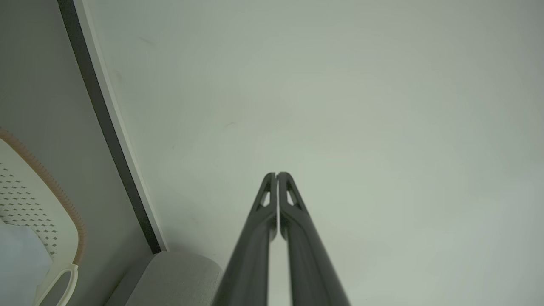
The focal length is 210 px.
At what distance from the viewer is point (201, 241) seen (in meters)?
0.81

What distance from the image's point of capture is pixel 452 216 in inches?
27.39

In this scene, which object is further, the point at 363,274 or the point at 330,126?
the point at 363,274

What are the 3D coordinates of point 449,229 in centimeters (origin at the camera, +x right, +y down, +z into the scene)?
(64.4, 24.5, 72.5)

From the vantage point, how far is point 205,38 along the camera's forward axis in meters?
0.47

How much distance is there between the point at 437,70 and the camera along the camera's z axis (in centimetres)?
49.2

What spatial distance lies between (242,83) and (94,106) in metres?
0.41

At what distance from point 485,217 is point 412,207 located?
0.916 ft

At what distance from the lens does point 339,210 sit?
712 mm

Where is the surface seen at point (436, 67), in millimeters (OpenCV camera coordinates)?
(402, -234, 489)

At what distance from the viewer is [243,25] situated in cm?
45.9

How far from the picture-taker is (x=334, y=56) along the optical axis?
1.597ft

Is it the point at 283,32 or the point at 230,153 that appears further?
the point at 230,153

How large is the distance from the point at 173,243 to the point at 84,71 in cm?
64.7

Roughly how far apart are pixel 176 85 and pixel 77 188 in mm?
367

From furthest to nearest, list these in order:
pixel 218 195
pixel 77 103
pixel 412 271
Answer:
pixel 412 271 → pixel 218 195 → pixel 77 103

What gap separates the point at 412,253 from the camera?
794 mm

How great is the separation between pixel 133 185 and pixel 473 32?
3.357ft

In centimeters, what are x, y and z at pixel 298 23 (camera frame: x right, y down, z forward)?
(5.8, -31.3, 45.6)

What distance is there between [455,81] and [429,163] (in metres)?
0.24

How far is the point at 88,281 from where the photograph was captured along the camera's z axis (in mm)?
538

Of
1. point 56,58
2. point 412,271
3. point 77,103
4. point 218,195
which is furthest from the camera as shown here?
point 412,271
